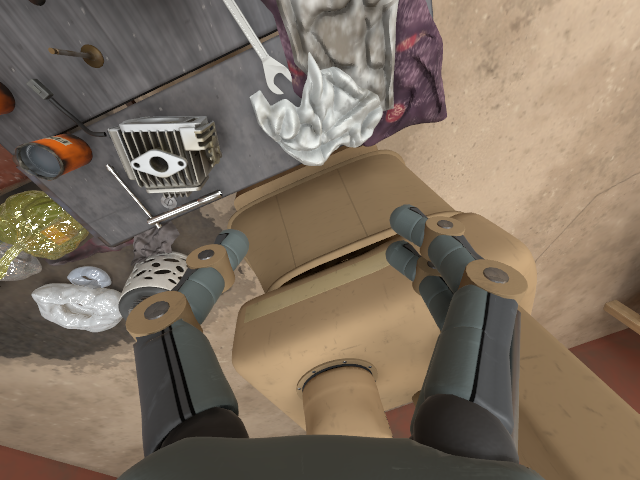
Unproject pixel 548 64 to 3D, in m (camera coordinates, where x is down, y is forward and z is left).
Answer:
(-0.571, 0.801, -0.744)

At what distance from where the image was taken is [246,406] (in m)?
1.664

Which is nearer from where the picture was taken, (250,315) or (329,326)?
(329,326)

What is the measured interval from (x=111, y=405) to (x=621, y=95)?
9.155 ft

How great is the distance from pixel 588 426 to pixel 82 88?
635 mm

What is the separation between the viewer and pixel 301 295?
0.377m

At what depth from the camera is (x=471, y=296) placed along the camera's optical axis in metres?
0.063

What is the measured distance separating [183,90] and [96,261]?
0.935 meters

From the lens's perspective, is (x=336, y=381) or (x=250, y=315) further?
(x=250, y=315)

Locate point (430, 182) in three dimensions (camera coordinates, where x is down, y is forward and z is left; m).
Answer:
(-0.226, 0.966, -0.434)

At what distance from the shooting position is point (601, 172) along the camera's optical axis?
1.069 m

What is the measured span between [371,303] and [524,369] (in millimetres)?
164

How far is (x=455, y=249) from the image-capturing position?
0.264 ft

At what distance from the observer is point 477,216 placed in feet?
1.227

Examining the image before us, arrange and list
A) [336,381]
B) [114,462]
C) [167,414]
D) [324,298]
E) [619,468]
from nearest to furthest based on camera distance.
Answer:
[167,414] < [619,468] < [336,381] < [324,298] < [114,462]

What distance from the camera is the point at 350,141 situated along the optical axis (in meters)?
0.386

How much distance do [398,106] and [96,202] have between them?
0.491 metres

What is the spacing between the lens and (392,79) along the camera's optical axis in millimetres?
339

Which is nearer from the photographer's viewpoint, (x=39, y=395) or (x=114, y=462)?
(x=39, y=395)

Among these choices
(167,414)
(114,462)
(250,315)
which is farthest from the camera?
(114,462)

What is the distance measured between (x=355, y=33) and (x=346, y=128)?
109 millimetres

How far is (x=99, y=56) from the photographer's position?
0.296 metres

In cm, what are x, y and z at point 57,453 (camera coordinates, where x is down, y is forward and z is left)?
(139.9, 161.4, 172.1)
